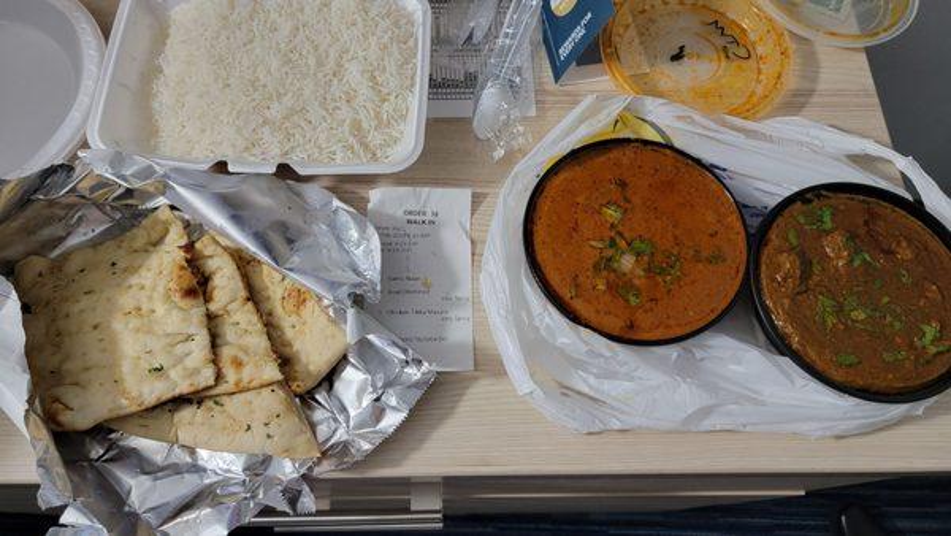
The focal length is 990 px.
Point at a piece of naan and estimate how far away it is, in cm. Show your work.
Position in the image: (114, 325)
Edge pixels: (45, 416), (184, 229)
Apparent size = sqrt((184 - 45)**2 + (416 - 229)**2) = 233 px
Actual size ~ 16.2 cm
Distance = focal length * actual size / apparent size = 990 * 16.2 / 233 = 68.8 cm
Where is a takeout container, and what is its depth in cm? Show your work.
Position in the image: (546, 283)
Edge pixels: (538, 181), (718, 321)
Apparent size = sqrt((718 - 538)**2 + (321 - 181)**2) = 228 px
Actual size ~ 16.6 cm
Distance = focal length * actual size / apparent size = 990 * 16.6 / 228 = 72.1 cm
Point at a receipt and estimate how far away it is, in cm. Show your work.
Position in the image: (427, 271)
Edge pixels: (411, 187), (443, 370)
Apparent size = sqrt((443 - 411)**2 + (370 - 187)**2) = 186 px
Actual size ~ 14.4 cm
Distance = focal length * actual size / apparent size = 990 * 14.4 / 186 = 76.6 cm
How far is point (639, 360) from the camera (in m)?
0.727
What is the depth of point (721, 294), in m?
0.723
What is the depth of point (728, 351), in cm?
74.0
